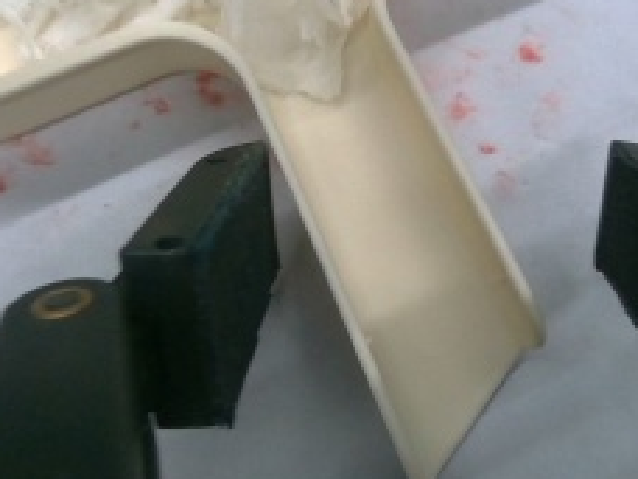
Report the depth value at point (432, 138). Roughly is fine.
4 inches
hey which is further back, point (183, 205) or point (295, 49)
point (295, 49)
Please report the distance between the lens and point (485, 135). Roughly is fine.
4 inches
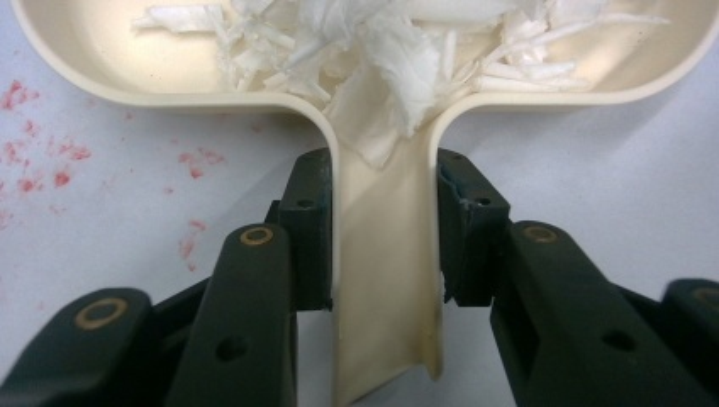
Report the depth value at point (473, 117). Roughly is fine.
4 inches
hey which is further back, point (594, 272) or point (445, 370)
point (445, 370)
Please report the distance between the lens and point (699, 19). Roughly is fine.
4 inches
